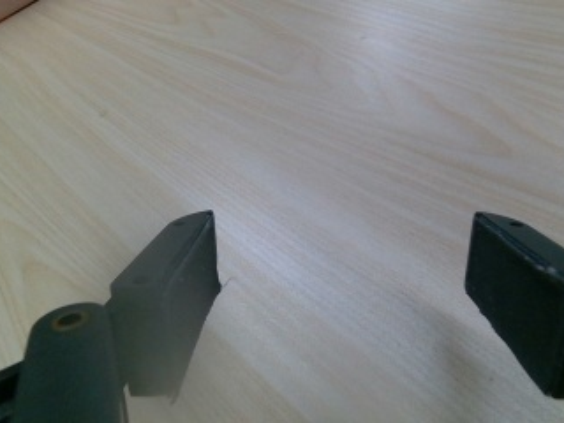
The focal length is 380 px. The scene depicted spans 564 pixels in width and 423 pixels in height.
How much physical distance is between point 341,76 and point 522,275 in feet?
0.52

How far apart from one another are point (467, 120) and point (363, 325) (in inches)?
4.20

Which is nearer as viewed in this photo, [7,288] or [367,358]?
[367,358]

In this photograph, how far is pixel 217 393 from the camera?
13.1 centimetres

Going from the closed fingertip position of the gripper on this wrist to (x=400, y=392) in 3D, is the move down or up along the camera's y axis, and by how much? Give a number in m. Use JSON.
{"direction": "down", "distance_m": 0.051}

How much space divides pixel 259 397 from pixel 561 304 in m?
0.10

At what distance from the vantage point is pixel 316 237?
156mm

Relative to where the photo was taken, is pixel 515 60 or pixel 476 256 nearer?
pixel 476 256

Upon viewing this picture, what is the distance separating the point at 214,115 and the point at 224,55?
55mm

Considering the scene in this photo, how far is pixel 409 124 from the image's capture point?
6.98 inches

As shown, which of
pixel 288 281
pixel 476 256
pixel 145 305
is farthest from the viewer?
pixel 288 281

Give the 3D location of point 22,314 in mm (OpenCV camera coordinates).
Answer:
(-110, 44, 170)

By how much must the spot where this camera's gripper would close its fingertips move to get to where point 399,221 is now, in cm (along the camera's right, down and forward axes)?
(3.1, -0.3, 4.0)

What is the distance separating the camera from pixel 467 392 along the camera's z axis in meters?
0.11

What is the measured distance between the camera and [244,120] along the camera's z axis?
0.675 ft

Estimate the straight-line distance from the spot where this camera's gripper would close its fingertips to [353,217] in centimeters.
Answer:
4.8

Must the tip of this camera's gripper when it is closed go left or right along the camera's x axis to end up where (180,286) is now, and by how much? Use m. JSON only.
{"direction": "left", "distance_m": 0.036}

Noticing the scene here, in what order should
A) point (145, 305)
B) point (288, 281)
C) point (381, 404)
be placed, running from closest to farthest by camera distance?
1. point (145, 305)
2. point (381, 404)
3. point (288, 281)

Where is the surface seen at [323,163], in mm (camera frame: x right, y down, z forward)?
(19, -22, 177)

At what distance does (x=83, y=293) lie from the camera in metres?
0.17

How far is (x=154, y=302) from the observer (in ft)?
0.22

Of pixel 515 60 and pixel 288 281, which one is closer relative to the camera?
pixel 288 281

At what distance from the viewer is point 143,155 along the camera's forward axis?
20.9 centimetres

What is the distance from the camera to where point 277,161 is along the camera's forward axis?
184 millimetres

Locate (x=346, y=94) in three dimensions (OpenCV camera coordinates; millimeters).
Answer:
(34, -62, 199)

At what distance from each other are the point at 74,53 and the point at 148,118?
11.8 cm
